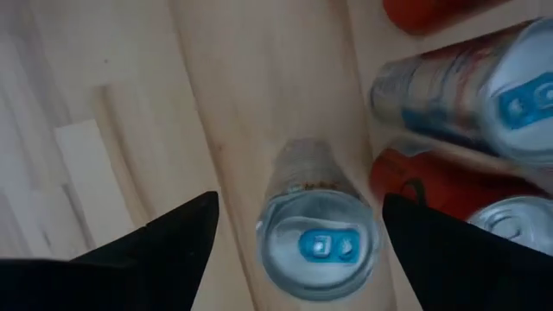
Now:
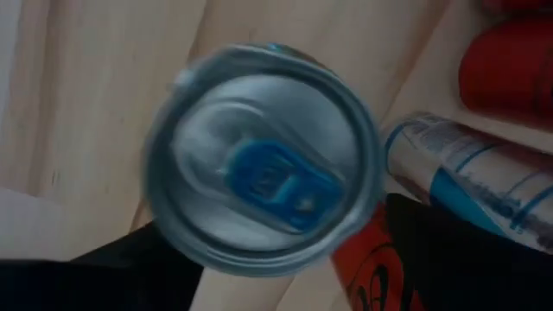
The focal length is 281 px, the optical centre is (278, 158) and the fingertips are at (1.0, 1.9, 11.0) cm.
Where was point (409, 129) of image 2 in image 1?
[376, 88]
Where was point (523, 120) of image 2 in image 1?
[454, 17]
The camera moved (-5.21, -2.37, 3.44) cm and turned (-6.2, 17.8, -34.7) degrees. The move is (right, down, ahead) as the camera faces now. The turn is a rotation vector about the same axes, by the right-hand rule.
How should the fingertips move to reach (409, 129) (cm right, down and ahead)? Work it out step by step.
Same point in image 1: (376, 88)
Lens distortion: small
With the camera's turn undone = (376, 88) rotated by (6.2, -17.8, 34.7) degrees = (320, 104)
Parallax in x = 320 - 409 = -89 px
Pixels from centre = 320 - 278 = 42 px
Depth = (focal length * move right - pixels from centre * move ahead) / parallax = (281 * (-5.21) - 42 * 3.44) / (-89) = (-1464.01 - 144.48) / (-89) = -1608.49 / (-89) = 18.1 cm
Right of the camera = (x - centre x) * depth / focal length = (409 - 278) * 18.1 / 281 = 8.4 cm
Down from the camera = (y - centre y) * depth / focal length = (129 - 158) * 18.1 / 281 = -1.9 cm
Offset = (right, down, depth) - fingertips = (8.4, -1.9, 18.1) - (1.0, 1.9, 11.0) = (7.4, -3.8, 7.1) cm
If I closed now, would that point be between the fingertips? no
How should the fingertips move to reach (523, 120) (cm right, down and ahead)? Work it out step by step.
Same point in image 1: (454, 17)
Lens distortion: small
With the camera's turn undone = (454, 17) rotated by (6.2, -17.8, 34.7) degrees = (406, 94)
Parallax in x = 406 - 523 = -117 px
Pixels from centre = 406 - 278 = 128 px
Depth = (focal length * move right - pixels from centre * move ahead) / parallax = (281 * (-5.21) - 128 * 3.44) / (-117) = (-1464.01 - 440.32) / (-117) = -1904.33 / (-117) = 16.3 cm
Right of the camera ~ 14.4 cm
Down from the camera ~ -2.2 cm
Offset = (right, down, depth) - fingertips = (14.4, -2.2, 16.3) - (1.0, 1.9, 11.0) = (13.4, -4.1, 5.3) cm
If I closed now, would that point be between the fingertips? no
